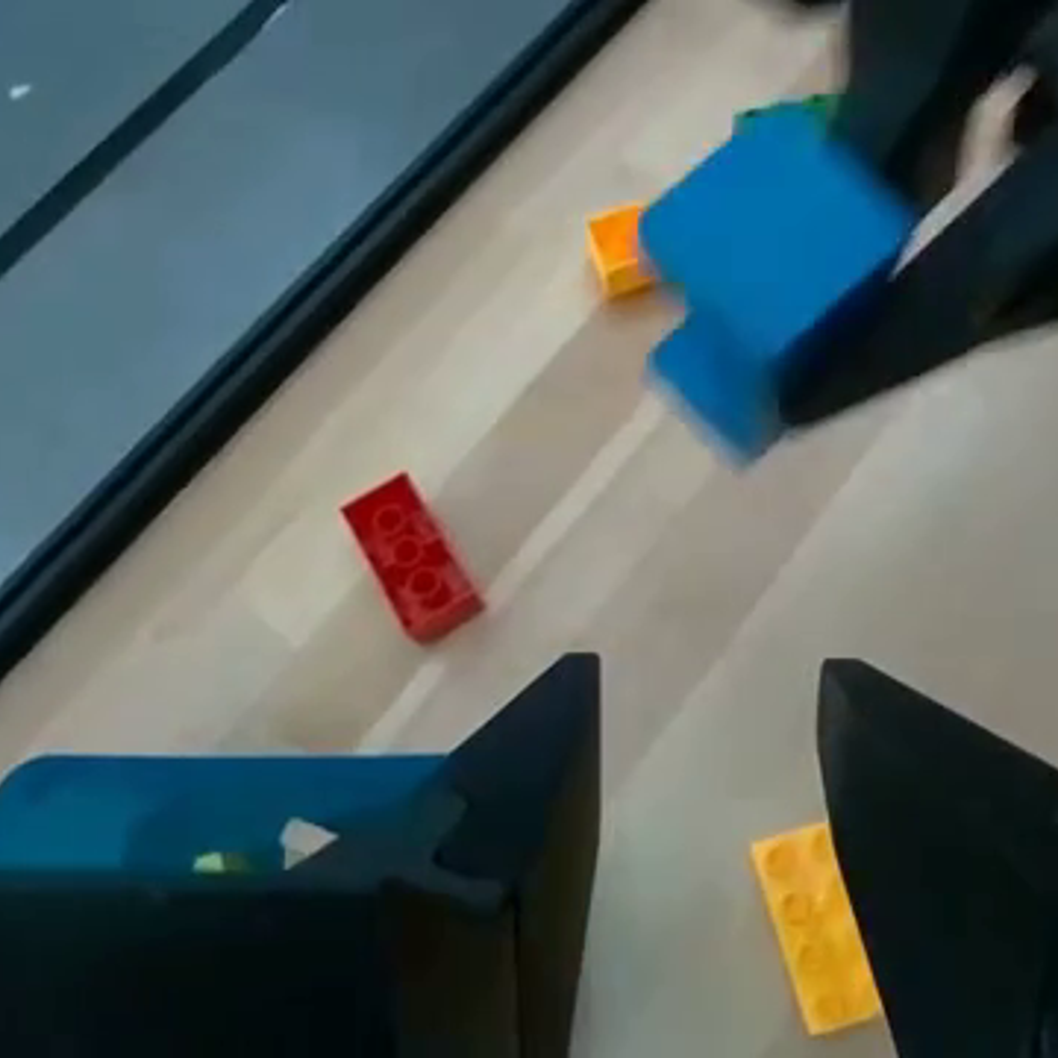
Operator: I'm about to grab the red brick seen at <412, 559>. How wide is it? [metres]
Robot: 0.033 meters.
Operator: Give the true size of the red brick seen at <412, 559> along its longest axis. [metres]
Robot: 0.069 meters.
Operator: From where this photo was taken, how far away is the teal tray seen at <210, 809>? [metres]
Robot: 0.349 meters.
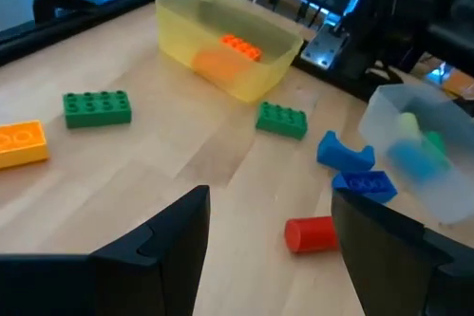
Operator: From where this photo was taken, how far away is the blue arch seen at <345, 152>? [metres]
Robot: 0.353 meters.
